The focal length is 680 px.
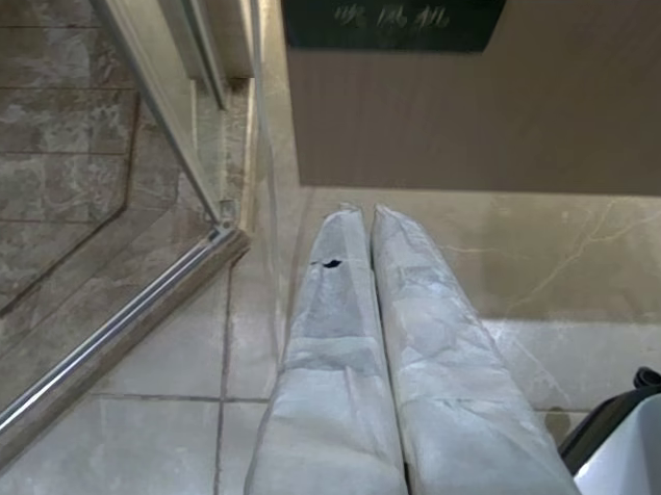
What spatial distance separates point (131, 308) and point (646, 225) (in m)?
0.450

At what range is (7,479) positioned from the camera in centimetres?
53.8

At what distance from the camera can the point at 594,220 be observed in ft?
1.982

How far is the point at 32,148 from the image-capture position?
0.607 m

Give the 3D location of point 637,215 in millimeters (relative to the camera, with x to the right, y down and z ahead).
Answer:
(266, -28, 606)

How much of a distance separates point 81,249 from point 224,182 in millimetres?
137

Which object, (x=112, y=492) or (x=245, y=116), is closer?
(x=112, y=492)

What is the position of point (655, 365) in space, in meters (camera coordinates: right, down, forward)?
(0.267, 0.098, 0.572)

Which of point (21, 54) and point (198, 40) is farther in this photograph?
point (21, 54)

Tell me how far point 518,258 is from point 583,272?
5.6 centimetres

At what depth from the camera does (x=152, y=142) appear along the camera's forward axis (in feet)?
2.024

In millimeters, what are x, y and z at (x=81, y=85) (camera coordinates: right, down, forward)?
(-237, -153, 629)

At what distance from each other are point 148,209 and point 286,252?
0.419 ft

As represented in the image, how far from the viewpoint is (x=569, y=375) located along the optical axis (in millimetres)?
570

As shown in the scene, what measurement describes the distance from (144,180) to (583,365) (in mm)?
414

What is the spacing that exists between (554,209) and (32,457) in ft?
1.614

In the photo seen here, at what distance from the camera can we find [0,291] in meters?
0.565

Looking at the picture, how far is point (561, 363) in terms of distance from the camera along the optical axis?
57.3cm

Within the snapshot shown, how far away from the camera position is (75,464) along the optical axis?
21.44 inches

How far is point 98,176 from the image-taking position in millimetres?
604
